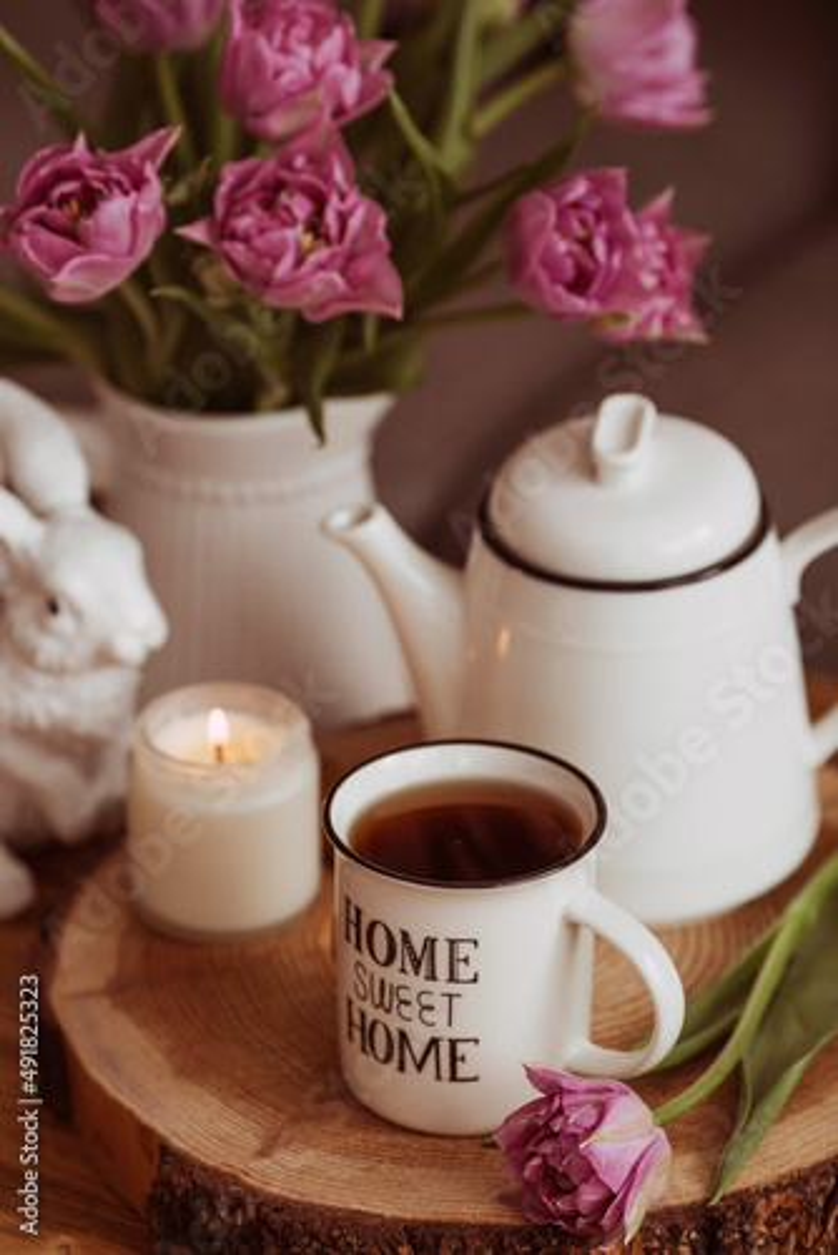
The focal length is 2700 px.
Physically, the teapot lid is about 89 mm in length.
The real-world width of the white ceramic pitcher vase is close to 158 mm.
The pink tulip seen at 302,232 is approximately 72 mm in width.
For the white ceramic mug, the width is 95 mm.
